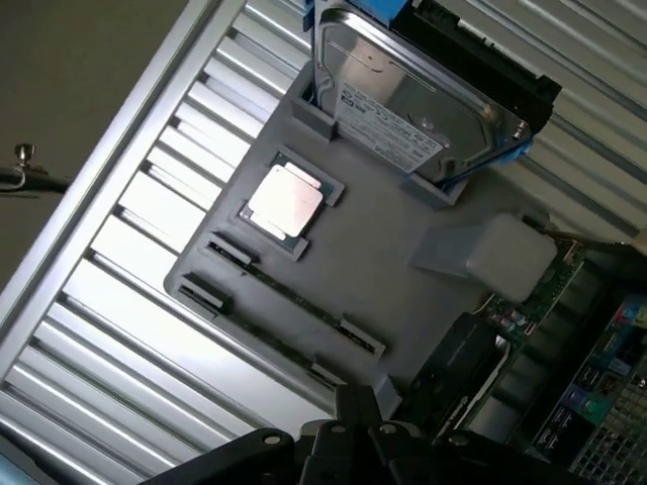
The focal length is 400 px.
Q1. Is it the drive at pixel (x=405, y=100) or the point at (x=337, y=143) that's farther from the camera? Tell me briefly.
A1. The point at (x=337, y=143) is more distant.

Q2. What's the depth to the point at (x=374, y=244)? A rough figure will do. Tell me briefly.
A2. Roughly 12 inches.

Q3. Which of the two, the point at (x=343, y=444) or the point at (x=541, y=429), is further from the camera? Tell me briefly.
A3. I think the point at (x=541, y=429).

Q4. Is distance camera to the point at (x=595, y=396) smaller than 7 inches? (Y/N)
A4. N

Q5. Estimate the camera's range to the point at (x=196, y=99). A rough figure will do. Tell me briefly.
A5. Around 12 inches.

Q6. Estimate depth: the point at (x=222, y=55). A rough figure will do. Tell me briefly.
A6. It's about 12 inches away.

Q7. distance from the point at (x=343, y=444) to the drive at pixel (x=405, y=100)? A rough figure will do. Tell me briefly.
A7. Estimated: 6 inches.

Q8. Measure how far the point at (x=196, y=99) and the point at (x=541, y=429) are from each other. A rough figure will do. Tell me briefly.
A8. About 14 inches, straight-line.

